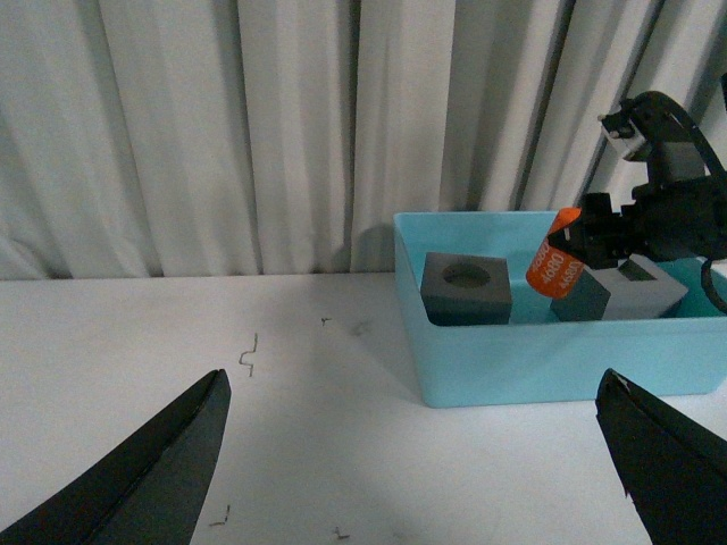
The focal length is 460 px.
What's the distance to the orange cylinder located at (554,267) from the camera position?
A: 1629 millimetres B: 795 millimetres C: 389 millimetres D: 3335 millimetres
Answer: C
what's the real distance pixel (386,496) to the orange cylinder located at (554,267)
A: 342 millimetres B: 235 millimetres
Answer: B
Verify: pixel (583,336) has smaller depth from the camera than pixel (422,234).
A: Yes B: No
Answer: A
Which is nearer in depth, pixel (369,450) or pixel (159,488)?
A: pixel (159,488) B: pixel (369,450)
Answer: A
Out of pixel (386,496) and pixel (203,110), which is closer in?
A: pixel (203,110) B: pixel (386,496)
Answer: B
